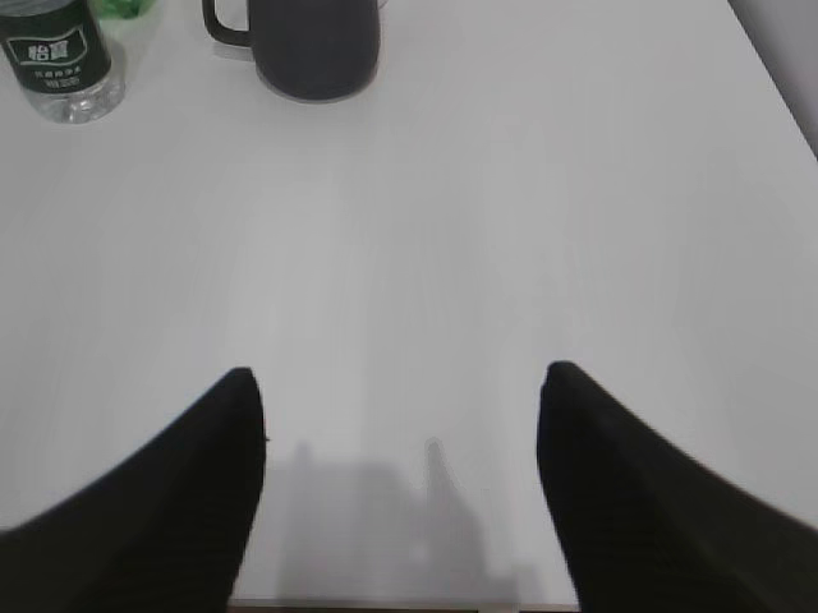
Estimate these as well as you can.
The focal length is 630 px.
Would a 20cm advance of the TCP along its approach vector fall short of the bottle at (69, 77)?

yes

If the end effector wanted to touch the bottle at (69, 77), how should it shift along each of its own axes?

19.4cm left, then 2.9cm up, then 29.9cm forward

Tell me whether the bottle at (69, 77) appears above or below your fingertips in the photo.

above

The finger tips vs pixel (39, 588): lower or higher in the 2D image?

higher

